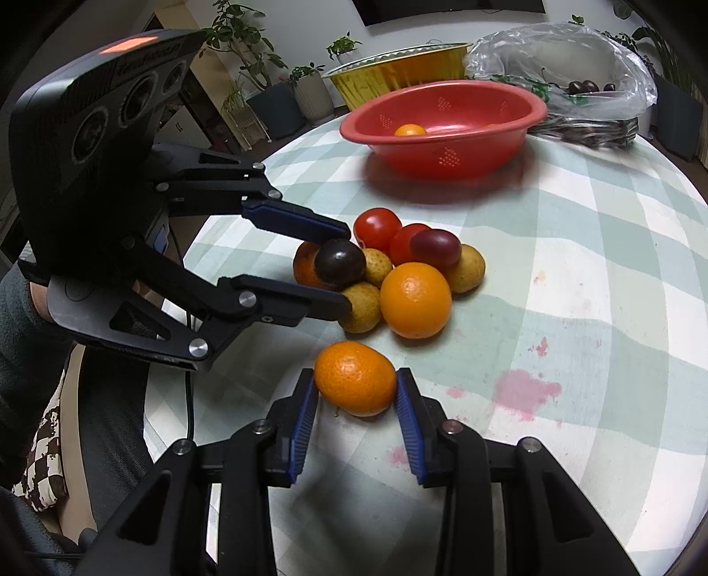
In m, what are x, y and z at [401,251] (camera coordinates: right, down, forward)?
(0.025, -0.031, 0.147)

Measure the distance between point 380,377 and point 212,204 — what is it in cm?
12.3

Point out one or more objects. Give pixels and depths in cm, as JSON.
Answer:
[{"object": "dark plum", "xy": [340, 262], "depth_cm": 13.3}, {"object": "red bowl", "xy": [447, 155], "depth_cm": 16.5}, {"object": "small tangerine", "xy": [355, 378], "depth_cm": 10.1}]

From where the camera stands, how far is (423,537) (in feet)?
0.270

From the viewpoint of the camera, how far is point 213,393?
16.6cm

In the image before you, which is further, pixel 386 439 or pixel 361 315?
pixel 361 315

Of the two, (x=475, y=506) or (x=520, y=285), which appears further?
(x=520, y=285)

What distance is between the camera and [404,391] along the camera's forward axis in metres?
0.099

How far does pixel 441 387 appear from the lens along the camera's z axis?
0.392ft

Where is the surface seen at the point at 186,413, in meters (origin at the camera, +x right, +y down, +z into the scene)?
(-0.126, 0.079, 0.163)

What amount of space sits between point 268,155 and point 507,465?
2443 mm

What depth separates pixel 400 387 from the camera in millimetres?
104

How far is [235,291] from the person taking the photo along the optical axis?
10.1 cm

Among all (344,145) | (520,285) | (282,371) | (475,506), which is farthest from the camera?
(344,145)

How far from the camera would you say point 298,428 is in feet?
0.262

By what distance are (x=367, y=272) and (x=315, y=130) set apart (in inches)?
16.36

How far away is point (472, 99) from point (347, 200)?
7.74 inches

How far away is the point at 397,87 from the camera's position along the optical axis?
0.255 m
